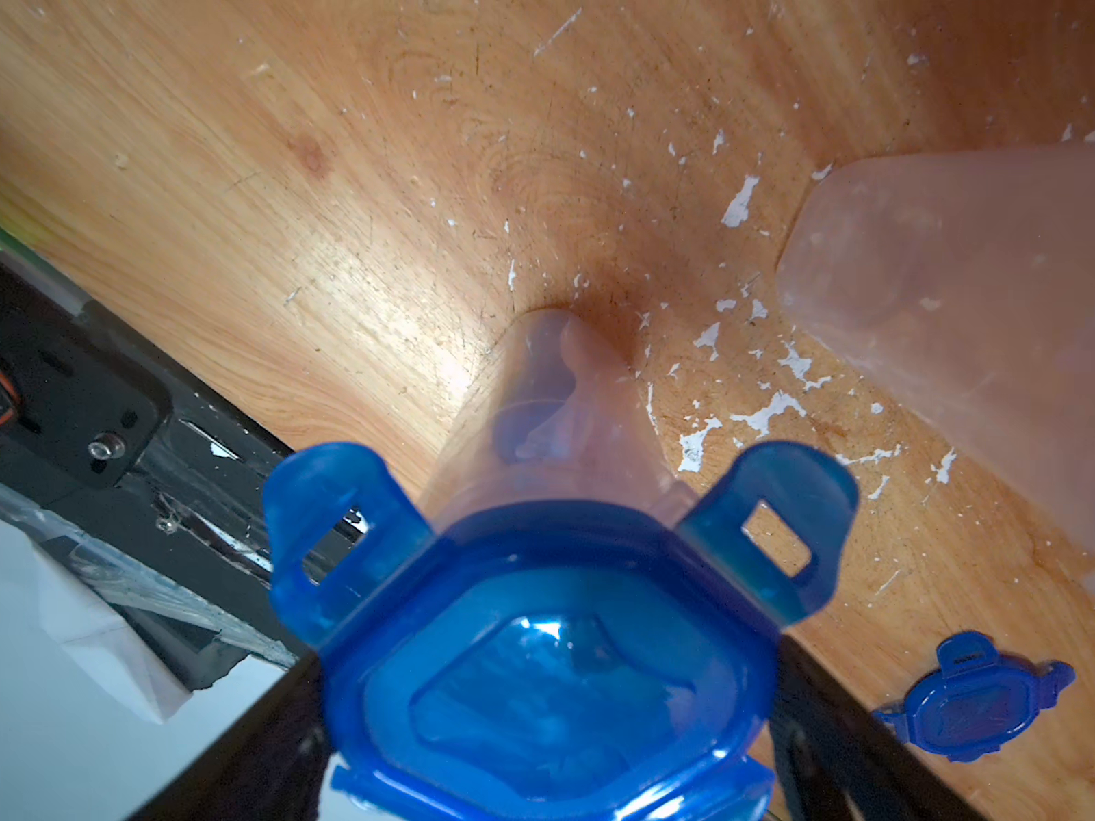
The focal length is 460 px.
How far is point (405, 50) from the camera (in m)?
0.170
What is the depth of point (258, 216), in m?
0.192
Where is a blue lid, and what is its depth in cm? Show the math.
Position in the image: (549, 648)
Edge pixels: (296, 632), (778, 631)
Span in pixels = √((778 - 296)² + (632 - 631)²) = 482 px
Actual span ≈ 8.4 cm
Distance from the camera = focal length · actual span / span in pixels = 460 · 8.4 / 482 = 8.0 cm
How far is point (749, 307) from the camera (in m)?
0.208
